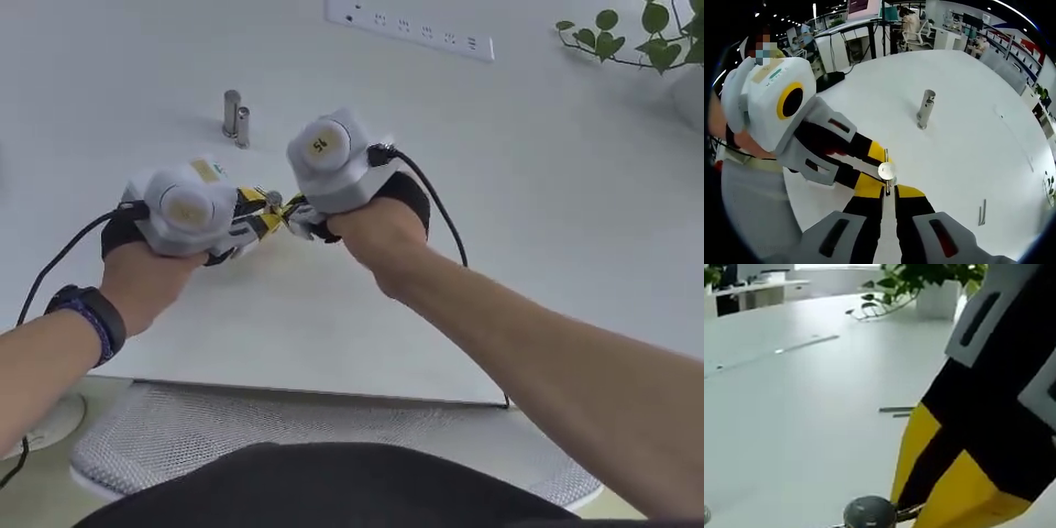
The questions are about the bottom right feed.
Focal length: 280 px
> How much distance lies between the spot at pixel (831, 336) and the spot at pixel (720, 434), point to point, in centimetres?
36.7 centimetres
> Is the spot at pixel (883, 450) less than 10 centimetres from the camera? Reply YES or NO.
NO
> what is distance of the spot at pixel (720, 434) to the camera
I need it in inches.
9.3 inches
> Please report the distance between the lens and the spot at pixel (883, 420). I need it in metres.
0.277 metres
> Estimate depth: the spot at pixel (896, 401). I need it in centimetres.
31.6 centimetres
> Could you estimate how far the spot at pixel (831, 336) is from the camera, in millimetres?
563 millimetres
